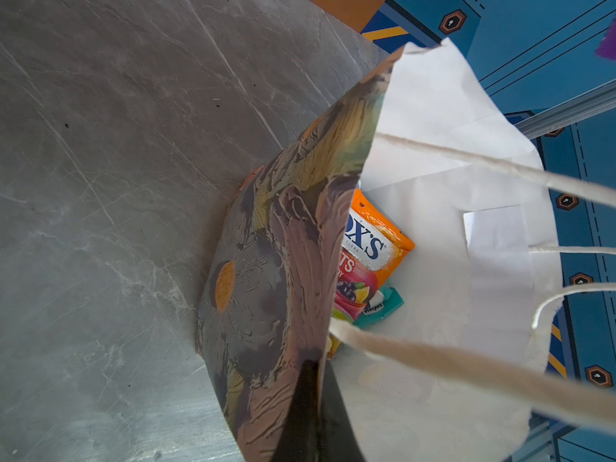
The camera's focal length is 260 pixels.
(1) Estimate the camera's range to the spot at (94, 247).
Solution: 267 mm or so.
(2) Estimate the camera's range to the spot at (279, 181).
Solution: 141 mm or so.
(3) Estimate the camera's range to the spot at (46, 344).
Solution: 242 mm or so.
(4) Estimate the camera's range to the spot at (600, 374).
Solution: 576 mm or so.
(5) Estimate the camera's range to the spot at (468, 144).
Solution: 169 mm or so.
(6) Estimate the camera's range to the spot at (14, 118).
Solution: 252 mm or so.
